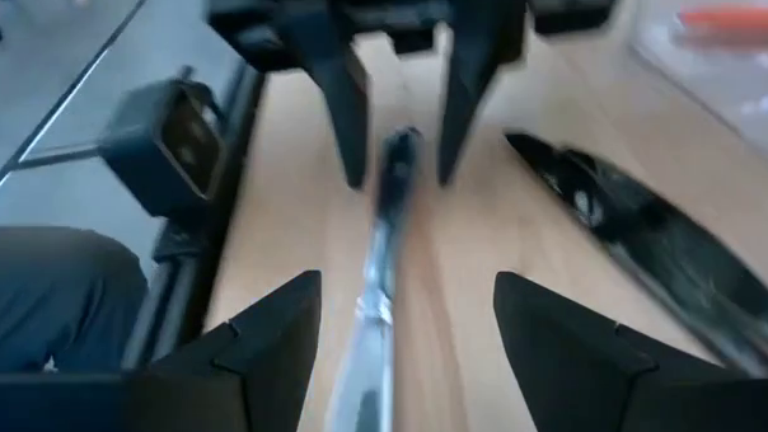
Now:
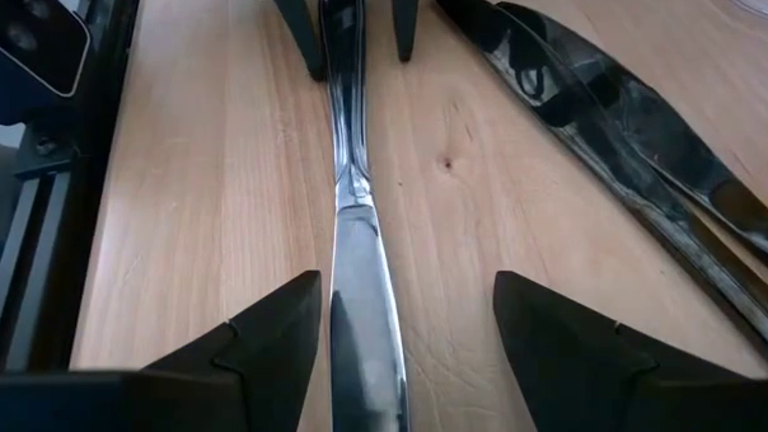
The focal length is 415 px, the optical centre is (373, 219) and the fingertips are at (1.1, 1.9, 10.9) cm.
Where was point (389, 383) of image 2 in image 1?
out of view
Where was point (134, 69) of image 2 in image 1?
[250, 178]
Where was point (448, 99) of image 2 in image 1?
[521, 223]
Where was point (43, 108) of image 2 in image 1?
[183, 205]
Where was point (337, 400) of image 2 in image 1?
out of view
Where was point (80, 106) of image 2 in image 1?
[210, 205]
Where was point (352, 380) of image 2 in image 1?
out of view
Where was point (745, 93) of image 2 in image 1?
out of view
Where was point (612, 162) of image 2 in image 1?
[668, 285]
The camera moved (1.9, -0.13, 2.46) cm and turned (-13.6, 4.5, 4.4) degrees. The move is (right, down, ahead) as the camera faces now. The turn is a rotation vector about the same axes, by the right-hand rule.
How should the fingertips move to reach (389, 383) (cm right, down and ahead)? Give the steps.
In image 1: out of view, so can't triangulate
Depth by eye ~ 9.9 cm
Right of the camera = (x - centre x) * depth / focal length = (389 - 373) * 9.9 / 415 = 0.4 cm
Down from the camera = (y - centre y) * depth / focal length = (383 - 219) * 9.9 / 415 = 3.9 cm
Offset = (right, down, depth) - fingertips = (0.4, 3.9, 9.9) - (1.1, 1.9, 10.9) = (-0.7, 2.0, -1.0) cm
Between the fingers? maybe
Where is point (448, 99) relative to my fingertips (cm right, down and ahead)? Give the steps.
In image 1: (521, 223)
Lens distortion: small
With the camera's turn undone = (521, 223) rotated by (13.6, -4.5, -4.4) degrees = (485, 114)
Parallax in x = 485 - 448 = 37 px
Pixels from centre = 485 - 373 = 112 px
Depth = (focal length * move right - pixels from centre * move ahead) / parallax = (415 * 1.9 - 112 * 2.46) / 37 = (788.5 - 275.52) / 37 = 512.98 / 37 = 13.9 cm
Right of the camera = (x - centre x) * depth / focal length = (448 - 373) * 13.9 / 415 = 2.5 cm
Down from the camera = (y - centre y) * depth / focal length = (99 - 219) * 13.9 / 415 = -4.0 cm
Offset = (right, down, depth) - fingertips = (2.5, -4.0, 13.9) - (1.1, 1.9, 10.9) = (1.4, -5.9, 3.0) cm
Between the fingers? no
